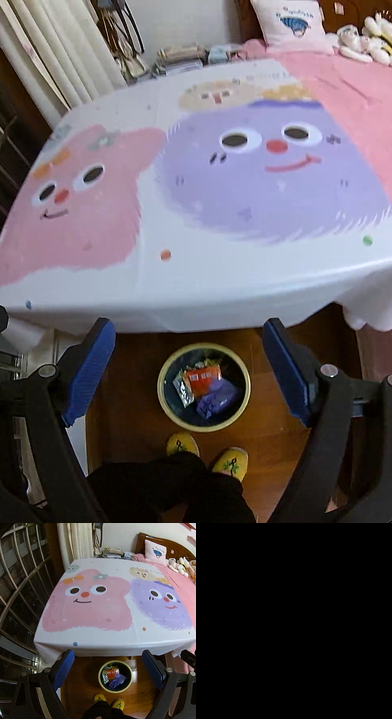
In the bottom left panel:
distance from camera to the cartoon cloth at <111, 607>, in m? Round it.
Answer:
0.34
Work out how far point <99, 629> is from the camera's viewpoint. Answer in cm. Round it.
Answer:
29
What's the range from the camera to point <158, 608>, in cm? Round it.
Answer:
33
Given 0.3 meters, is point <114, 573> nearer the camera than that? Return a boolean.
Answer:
false
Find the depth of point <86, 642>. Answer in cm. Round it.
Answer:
27
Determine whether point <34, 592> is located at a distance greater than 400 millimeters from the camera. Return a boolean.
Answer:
true
